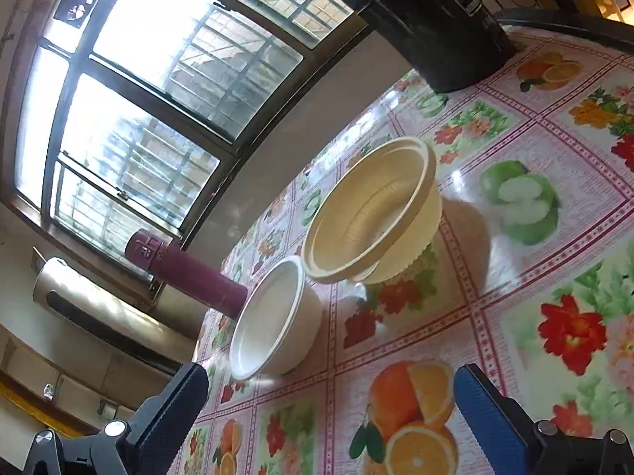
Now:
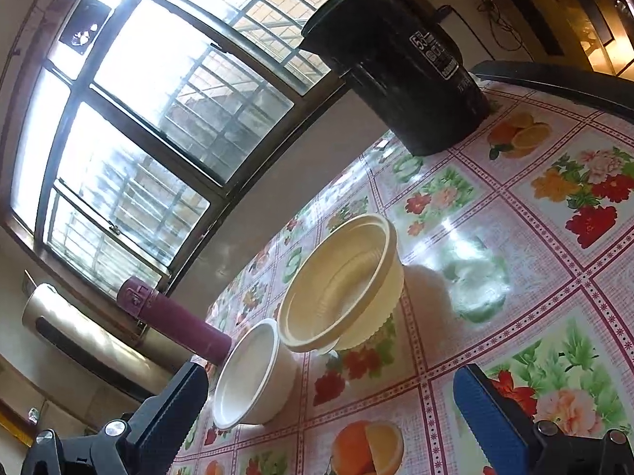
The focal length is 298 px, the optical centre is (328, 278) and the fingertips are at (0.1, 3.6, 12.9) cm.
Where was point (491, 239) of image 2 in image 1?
[533, 162]
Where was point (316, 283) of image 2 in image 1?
[340, 218]
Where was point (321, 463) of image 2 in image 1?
[355, 414]
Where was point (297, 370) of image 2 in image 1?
[323, 312]
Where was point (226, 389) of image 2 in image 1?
[244, 338]
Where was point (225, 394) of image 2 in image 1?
[243, 343]
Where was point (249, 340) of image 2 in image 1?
[269, 282]
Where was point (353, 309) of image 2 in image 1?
[386, 237]
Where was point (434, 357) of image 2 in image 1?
[484, 284]
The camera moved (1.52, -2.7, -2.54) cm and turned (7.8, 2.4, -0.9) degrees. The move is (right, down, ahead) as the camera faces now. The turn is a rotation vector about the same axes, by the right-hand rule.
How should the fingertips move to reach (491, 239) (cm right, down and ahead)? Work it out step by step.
Match in image 1: (533, 162)
Lens distortion: too large to triangulate
Depth by eye ≈ 20.6 cm
Right of the camera ≈ 12.7 cm
Down from the camera ≈ -3.1 cm
Offset = (right, down, depth) - fingertips = (12.7, -3.1, 20.6) - (0.1, 3.6, 12.9) = (12.6, -6.7, 7.7) cm
If I closed now, would that point be between the fingertips? no
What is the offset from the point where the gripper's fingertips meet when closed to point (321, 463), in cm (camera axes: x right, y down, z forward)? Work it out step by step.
Match in image 1: (355, 414)
Lens distortion: too large to triangulate
Depth by eye ≈ 20.0 cm
Right of the camera ≈ -0.5 cm
Down from the camera ≈ 14.4 cm
Offset = (right, down, depth) - fingertips = (-0.5, 14.4, 20.0) - (0.1, 3.6, 12.9) = (-0.6, 10.8, 7.1) cm
If I closed now, would that point be between the fingertips? no
